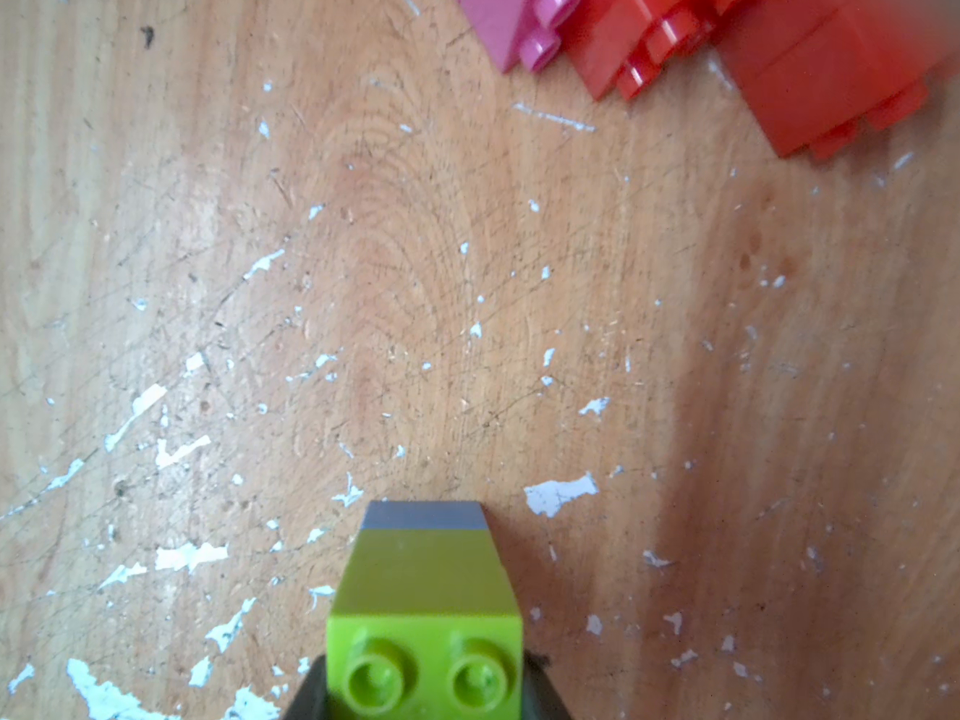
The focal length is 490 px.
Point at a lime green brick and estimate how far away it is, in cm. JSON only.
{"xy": [426, 616], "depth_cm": 7.8}
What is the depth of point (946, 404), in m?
0.134
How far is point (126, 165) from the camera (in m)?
0.128
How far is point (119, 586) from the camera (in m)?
0.139
